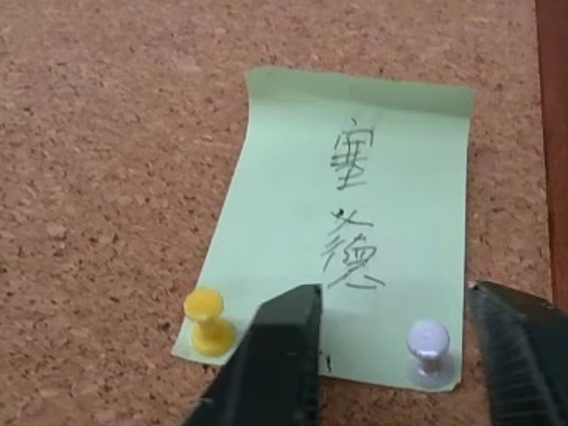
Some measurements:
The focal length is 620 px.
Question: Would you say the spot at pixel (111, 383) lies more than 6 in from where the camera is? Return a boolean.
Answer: False

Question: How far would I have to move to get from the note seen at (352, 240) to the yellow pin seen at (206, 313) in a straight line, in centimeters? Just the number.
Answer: 4

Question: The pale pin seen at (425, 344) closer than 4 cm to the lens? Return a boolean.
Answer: False

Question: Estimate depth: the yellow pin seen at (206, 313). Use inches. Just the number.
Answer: 4

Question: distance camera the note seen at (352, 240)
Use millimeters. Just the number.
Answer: 122

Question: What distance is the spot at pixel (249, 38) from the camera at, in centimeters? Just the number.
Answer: 18

